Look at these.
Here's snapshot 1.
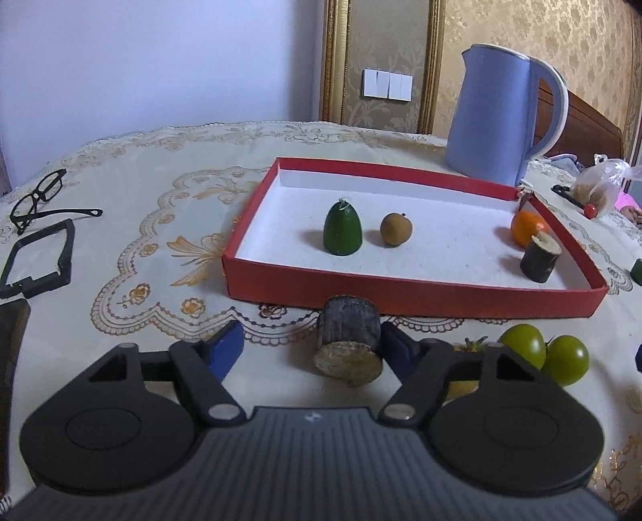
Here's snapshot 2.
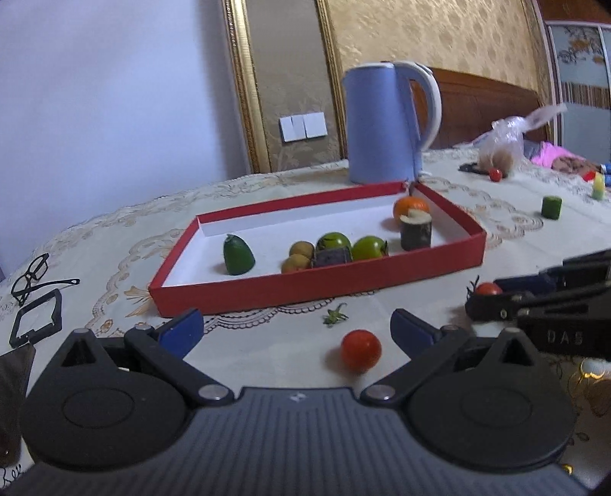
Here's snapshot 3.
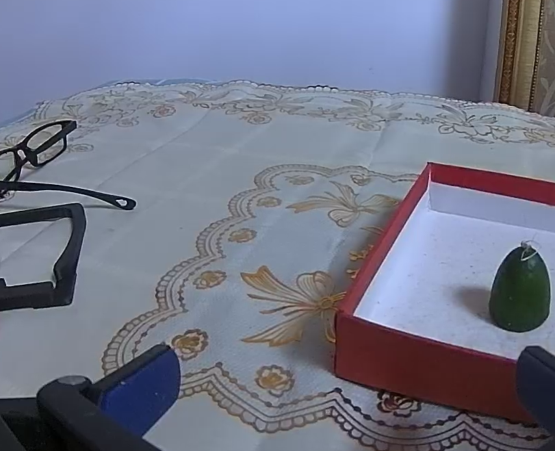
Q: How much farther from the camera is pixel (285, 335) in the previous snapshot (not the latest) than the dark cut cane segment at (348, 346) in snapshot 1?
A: 0.074 metres
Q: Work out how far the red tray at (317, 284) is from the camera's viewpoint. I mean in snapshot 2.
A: 0.223 metres
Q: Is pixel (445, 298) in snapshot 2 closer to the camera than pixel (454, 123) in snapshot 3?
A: yes
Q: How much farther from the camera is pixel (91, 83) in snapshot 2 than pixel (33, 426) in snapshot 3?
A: 0.612 metres
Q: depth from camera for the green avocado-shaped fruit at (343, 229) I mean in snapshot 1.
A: 0.220 metres
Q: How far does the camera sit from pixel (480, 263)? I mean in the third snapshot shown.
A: 0.279 metres
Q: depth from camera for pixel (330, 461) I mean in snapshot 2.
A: 0.038 metres
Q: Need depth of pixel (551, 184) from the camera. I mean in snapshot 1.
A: 0.479 metres
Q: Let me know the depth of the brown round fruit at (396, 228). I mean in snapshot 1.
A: 0.232 metres
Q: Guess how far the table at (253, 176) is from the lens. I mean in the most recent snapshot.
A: 0.408 metres
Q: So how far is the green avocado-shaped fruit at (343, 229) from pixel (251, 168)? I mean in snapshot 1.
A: 0.210 metres
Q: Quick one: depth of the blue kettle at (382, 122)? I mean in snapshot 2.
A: 0.453 metres
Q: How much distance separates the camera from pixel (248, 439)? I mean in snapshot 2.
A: 0.043 metres
